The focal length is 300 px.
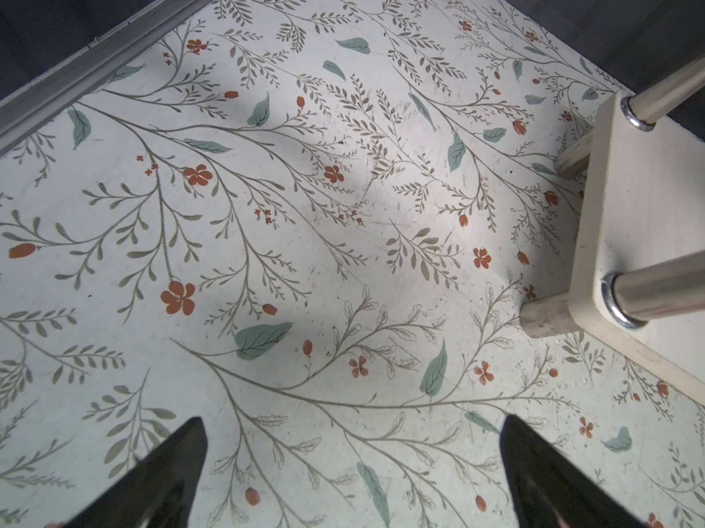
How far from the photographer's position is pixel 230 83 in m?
0.221

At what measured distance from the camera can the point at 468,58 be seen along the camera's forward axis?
30.5cm

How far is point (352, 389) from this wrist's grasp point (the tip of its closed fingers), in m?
0.084

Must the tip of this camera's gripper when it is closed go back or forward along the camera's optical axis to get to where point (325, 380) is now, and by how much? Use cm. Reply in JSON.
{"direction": "forward", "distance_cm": 7.9}

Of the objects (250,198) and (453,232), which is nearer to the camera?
(250,198)

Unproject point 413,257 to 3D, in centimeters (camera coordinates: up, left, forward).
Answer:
(0.4, -4.4, 21.4)

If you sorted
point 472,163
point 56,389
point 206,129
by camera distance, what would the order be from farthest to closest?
1. point 472,163
2. point 206,129
3. point 56,389

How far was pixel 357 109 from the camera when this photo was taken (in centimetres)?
24.5

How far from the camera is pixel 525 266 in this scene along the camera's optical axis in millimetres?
238

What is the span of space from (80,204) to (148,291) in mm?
63

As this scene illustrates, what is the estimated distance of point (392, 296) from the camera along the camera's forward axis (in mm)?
201

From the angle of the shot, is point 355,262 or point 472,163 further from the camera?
point 472,163

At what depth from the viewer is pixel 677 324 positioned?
16.8 cm

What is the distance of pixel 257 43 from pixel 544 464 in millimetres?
297

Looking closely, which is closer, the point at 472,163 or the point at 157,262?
the point at 157,262

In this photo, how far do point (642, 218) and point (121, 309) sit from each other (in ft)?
1.032

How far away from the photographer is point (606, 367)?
22.7cm

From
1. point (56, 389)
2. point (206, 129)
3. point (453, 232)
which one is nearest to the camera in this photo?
point (56, 389)

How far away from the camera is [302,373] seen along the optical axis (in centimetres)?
17.1

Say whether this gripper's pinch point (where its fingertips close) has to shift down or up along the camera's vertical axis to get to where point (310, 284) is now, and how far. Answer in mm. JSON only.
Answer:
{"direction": "up", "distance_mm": 39}

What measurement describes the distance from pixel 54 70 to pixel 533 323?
41.9cm

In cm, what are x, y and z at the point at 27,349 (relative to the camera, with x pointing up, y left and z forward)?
(-3.8, 15.7, 14.4)

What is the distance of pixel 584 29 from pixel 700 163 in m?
0.262

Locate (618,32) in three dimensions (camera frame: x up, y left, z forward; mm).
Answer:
(271, -333, 370)

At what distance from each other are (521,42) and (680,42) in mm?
196

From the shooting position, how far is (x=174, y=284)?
0.555 ft

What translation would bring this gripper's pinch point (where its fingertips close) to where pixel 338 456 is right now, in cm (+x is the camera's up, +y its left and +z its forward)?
(-4.7, 0.7, 6.9)
